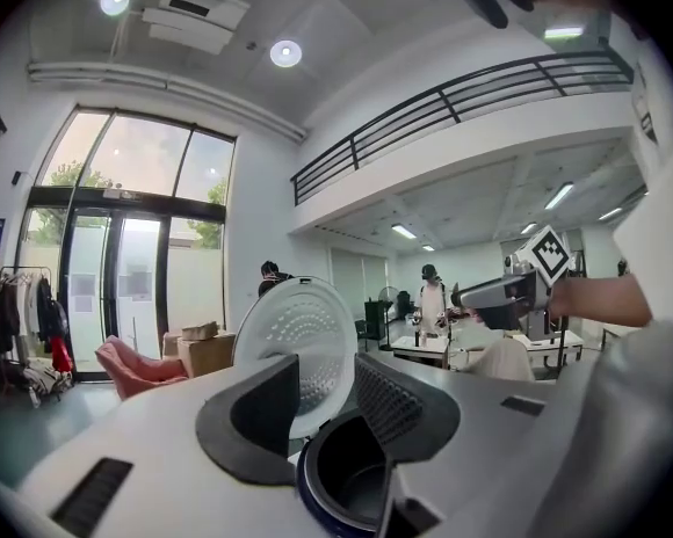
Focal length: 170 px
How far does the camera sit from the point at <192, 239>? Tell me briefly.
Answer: From the viewpoint of this photo, the point at <192, 239> is 2.3 metres away.
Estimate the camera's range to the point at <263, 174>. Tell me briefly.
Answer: Seen from the camera, the point at <263, 174> lies at a depth of 3.1 metres.
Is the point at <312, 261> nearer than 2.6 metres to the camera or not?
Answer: nope
